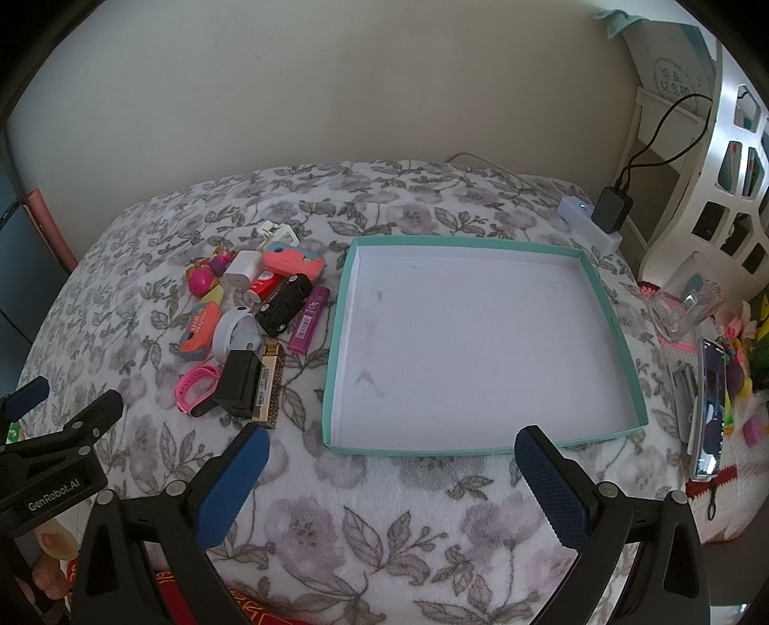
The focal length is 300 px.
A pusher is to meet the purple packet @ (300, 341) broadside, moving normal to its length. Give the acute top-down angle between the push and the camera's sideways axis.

Around 16 deg

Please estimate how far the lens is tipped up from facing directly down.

Around 38 deg

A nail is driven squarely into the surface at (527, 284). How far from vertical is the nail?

Around 0 deg

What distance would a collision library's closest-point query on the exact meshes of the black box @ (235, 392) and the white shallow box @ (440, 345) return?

Around 61 mm

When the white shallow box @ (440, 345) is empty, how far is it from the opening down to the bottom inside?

Around 23 mm

